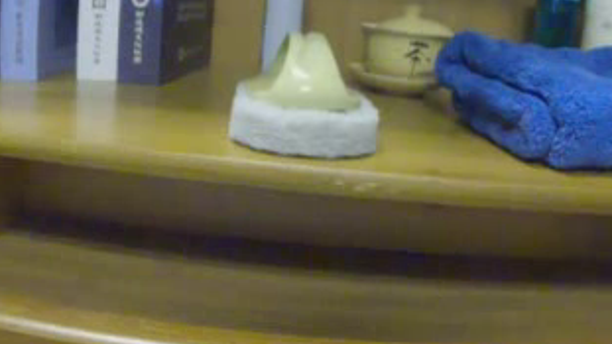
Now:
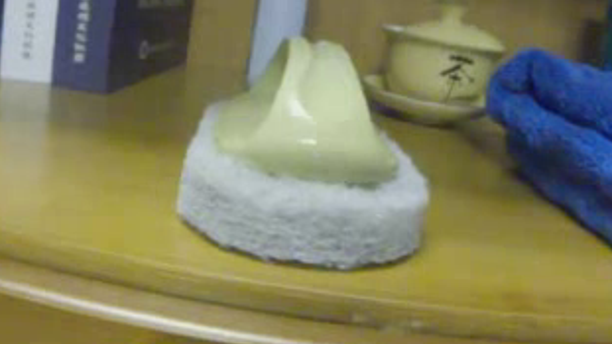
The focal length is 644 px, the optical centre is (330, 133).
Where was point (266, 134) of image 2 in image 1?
[278, 88]
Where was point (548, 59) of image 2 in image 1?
[474, 36]
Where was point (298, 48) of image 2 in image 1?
[295, 38]
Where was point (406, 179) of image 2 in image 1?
[364, 108]
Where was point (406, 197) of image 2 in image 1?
[364, 116]
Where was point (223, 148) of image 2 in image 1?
[255, 97]
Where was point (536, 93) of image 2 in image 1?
[465, 61]
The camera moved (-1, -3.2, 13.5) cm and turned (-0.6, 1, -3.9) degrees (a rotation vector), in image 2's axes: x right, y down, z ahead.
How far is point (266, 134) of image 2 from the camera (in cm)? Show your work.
Match in image 1: (278, 88)
Lens distortion: too large to triangulate
Depth ~ 18.3 cm
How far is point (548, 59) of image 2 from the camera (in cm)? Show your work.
Match in image 1: (474, 36)
Lens distortion: too large to triangulate
Depth ~ 30.7 cm
